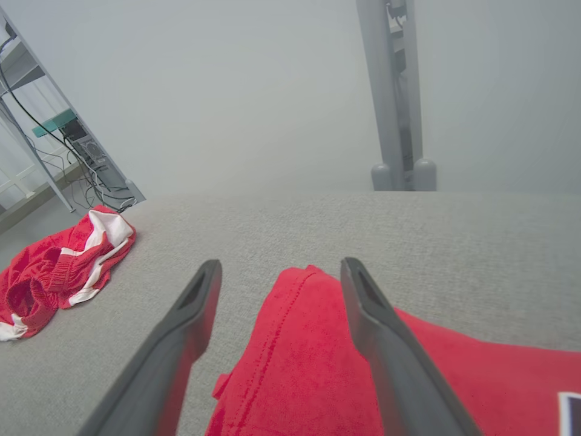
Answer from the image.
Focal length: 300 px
I want to know how far the spot at (483, 179) is from the camera. No need to be exact. Around 53cm
Can you tell how far the spot at (402, 332) is from the camera? No need to be exact. Around 7cm
For this photo, is the spot at (478, 334) or the spot at (79, 47) closer to the camera? The spot at (478, 334)
What depth does the camera see the spot at (555, 274) at? No need to be exact. Around 18cm
